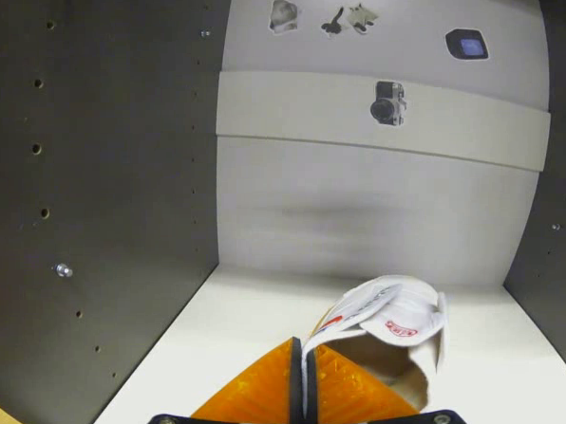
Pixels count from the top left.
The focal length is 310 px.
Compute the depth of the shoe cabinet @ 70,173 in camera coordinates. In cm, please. Close to 12.5 centimetres.
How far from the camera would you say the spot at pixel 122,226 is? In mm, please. 173 millimetres from the camera.
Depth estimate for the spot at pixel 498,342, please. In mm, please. The spot at pixel 498,342 sits about 202 millimetres away.
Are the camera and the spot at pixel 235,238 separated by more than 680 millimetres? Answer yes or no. no
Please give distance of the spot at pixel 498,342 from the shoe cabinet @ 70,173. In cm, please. Approximately 33.9 centimetres.
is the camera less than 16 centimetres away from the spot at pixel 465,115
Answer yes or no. no
